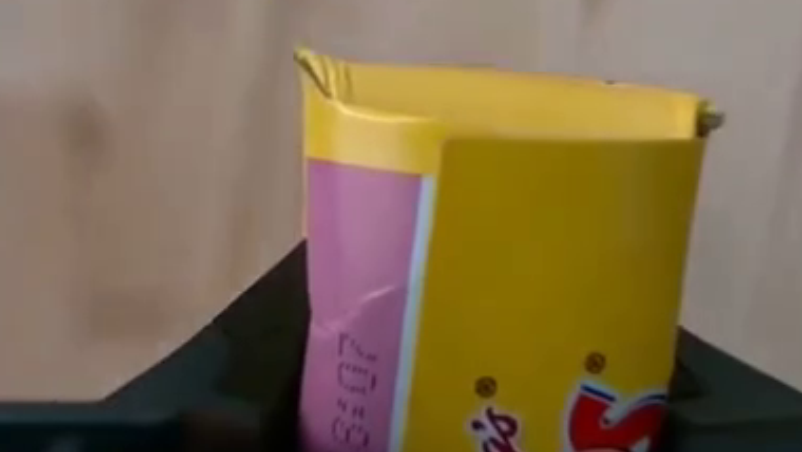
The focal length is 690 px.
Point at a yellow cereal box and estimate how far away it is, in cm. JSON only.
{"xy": [532, 294], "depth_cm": 5.1}
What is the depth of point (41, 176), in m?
0.222
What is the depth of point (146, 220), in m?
0.222
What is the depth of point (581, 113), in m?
0.060
